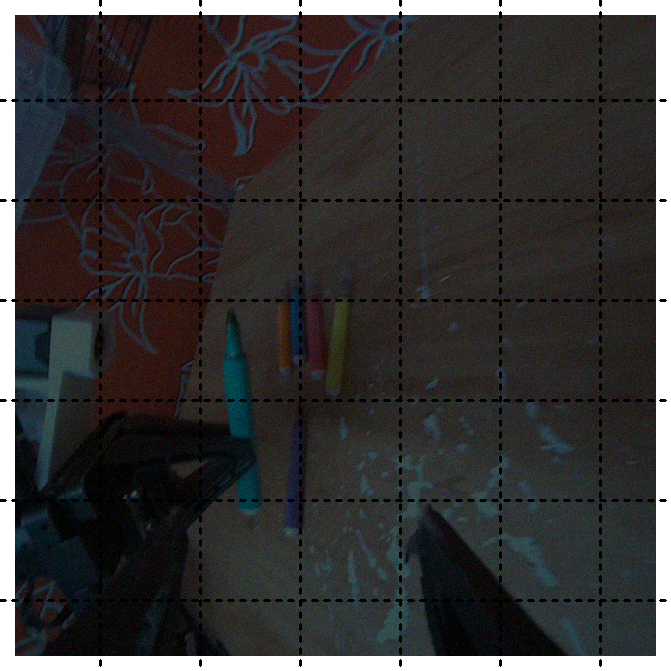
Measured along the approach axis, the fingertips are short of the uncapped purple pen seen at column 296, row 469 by 20.5 cm.
